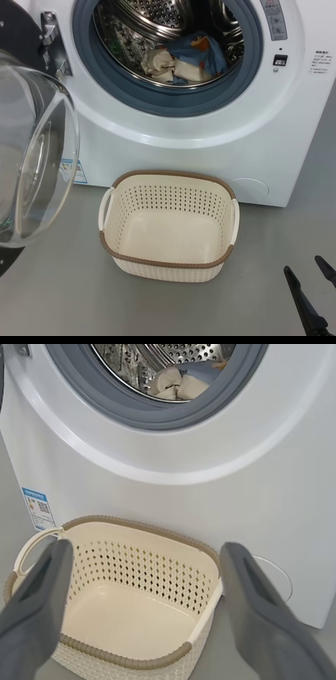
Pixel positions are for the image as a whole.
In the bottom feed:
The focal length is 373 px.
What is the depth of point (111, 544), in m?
0.608
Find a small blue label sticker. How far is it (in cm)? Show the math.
Location: (37, 508)
Edges: (31, 489), (47, 529)
Size in pixels = sqrt((47 - 31)^2 + (529 - 489)^2) = 43 px
Physical size: about 8.7 cm
Depth = focal length * physical size / size in pixels = 373 * 8.7 / 43 = 75.5 cm
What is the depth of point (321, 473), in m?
0.388
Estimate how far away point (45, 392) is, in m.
0.556
